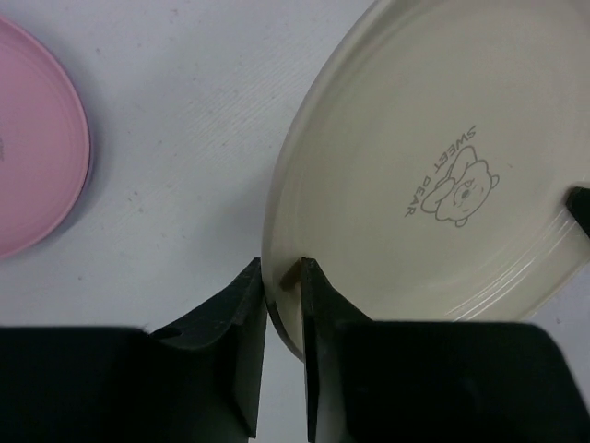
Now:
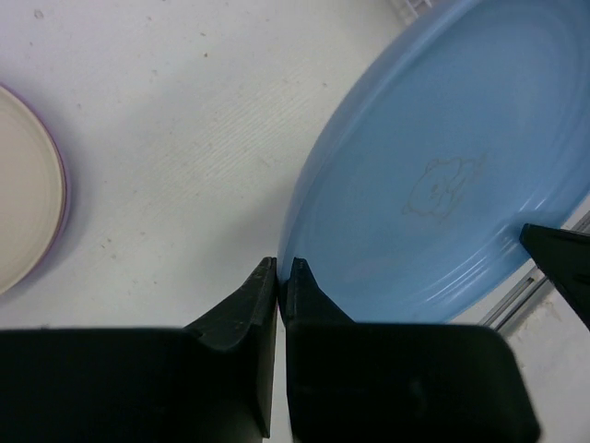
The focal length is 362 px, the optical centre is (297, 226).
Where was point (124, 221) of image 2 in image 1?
[150, 172]
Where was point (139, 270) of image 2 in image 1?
[167, 224]
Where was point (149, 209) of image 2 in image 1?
[175, 160]
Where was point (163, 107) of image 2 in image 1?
[186, 50]
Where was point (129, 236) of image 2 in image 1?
[155, 189]
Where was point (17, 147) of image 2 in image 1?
[38, 95]
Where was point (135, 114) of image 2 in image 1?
[157, 59]
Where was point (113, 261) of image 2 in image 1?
[141, 214]
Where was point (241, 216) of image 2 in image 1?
[270, 167]
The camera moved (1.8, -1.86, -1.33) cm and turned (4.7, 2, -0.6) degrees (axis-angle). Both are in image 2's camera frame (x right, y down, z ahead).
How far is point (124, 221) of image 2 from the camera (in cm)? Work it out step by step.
Match in image 1: (150, 172)
Lens distortion: small
With the camera's turn undone = (150, 172) rotated by (-4.7, -2, 0.6) degrees = (137, 200)
Parallax in y = 200 - 221 = -21 px
Pixels from centre = 200 - 226 = -26 px
Depth = (focal length * move down - pixels from centre * move ahead) / parallax = (362 * (-1.86) - (-26) * (-1.33)) / (-21) = (-673.32 - 34.58) / (-21) = -707.9 / (-21) = 33.7 cm
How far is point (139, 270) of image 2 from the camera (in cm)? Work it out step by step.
Match in image 1: (167, 224)
Lens distortion: small
With the camera's turn undone = (167, 224) rotated by (-4.7, -2, 0.6) degrees = (152, 252)
Parallax in y = 252 - 270 = -18 px
Pixels from centre = 252 - 226 = 26 px
Depth = (focal length * move down - pixels from centre * move ahead) / parallax = (362 * (-1.86) - 26 * (-1.33)) / (-18) = (-673.32 - (-34.58)) / (-18) = -638.74 / (-18) = 35.5 cm
